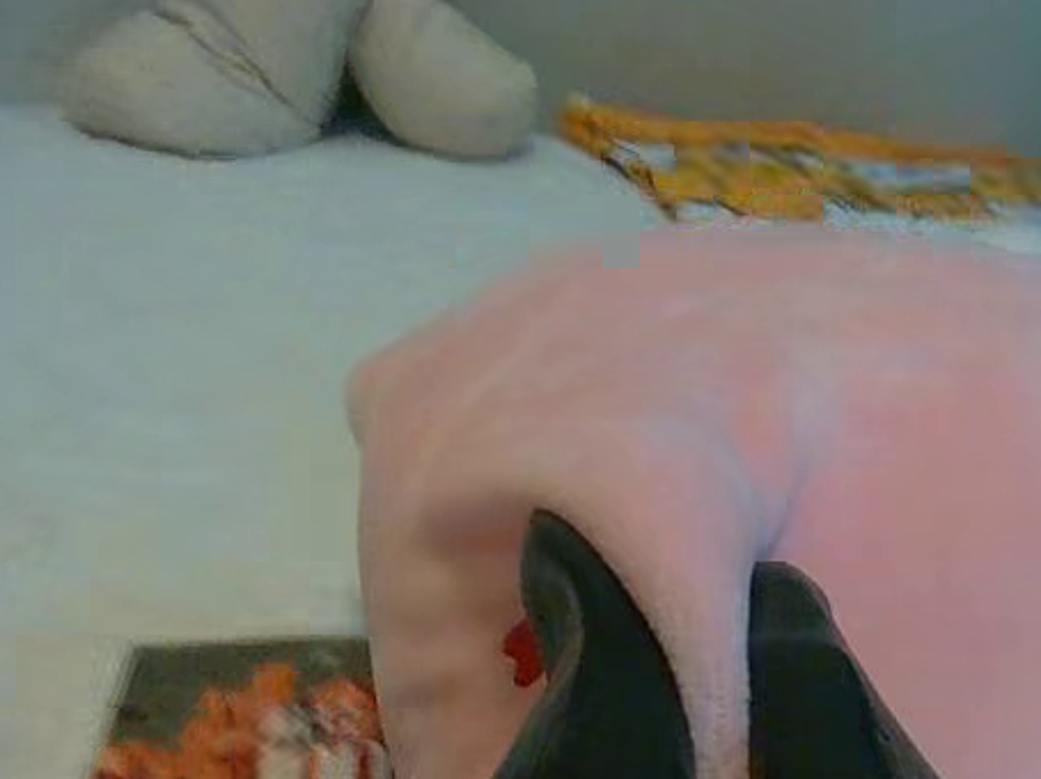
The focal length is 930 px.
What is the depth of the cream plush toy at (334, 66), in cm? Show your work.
Physical size ≈ 47.8 cm
Edges: (72, 66), (528, 66)
Size in pixels = 528 - 72 = 456 px
Depth = focal length · physical size / size in pixels = 930 · 47.8 / 456 = 97.5 cm
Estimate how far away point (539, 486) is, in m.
0.10
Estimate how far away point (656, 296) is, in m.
0.17
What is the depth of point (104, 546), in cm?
46.0
